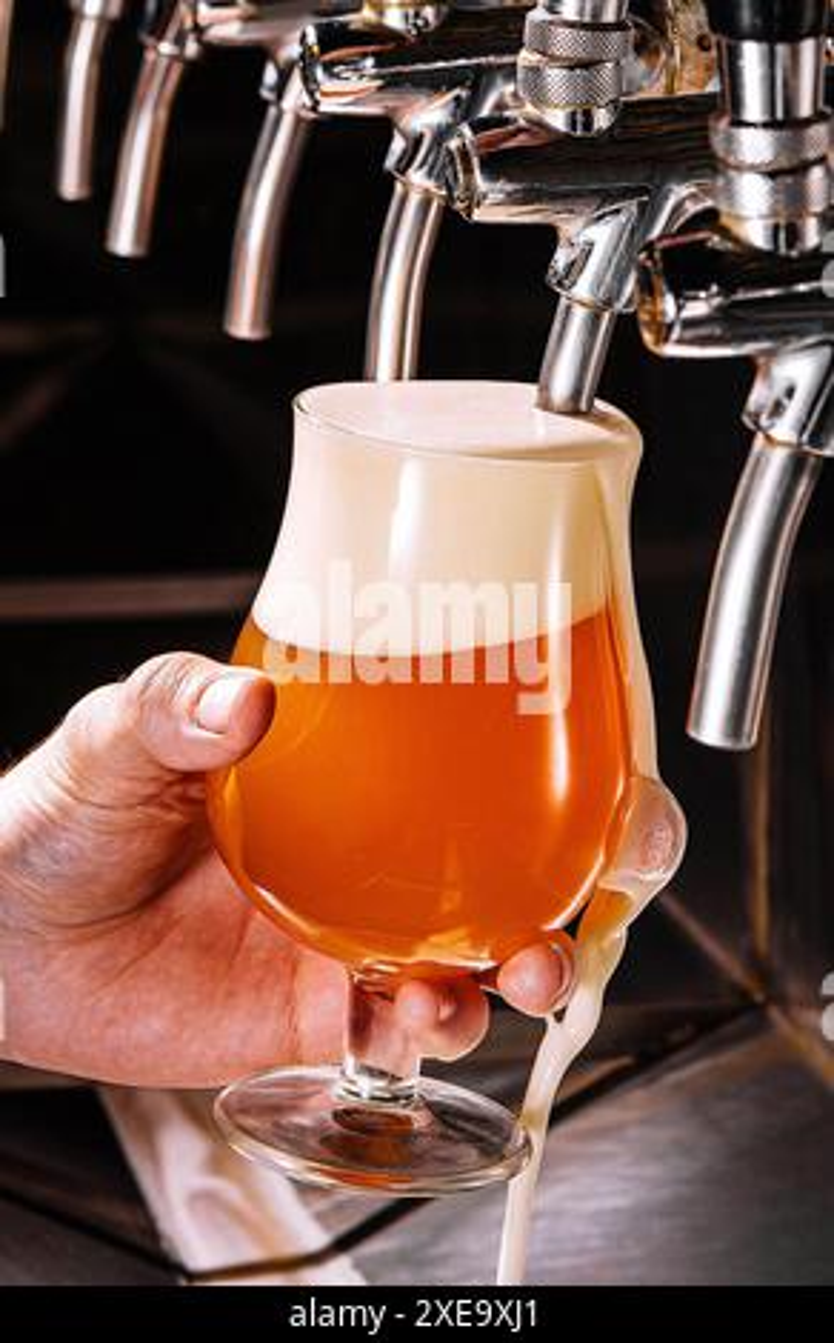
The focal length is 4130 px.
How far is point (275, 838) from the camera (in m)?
0.843
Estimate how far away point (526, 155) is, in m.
0.767
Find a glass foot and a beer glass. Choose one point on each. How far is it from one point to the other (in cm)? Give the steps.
Glass foot: at (372, 1135), depth ≈ 87.3 cm
Beer glass: at (432, 738), depth ≈ 82.7 cm
Gap in the image plane ≈ 8.6 cm
Depth gap = 87.3 - 82.7 = 4.6 cm
Distance = √(gap in the image plane² + depth gap²) = √(8.6² + 4.6²) = 9.8 cm
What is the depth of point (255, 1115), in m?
0.878
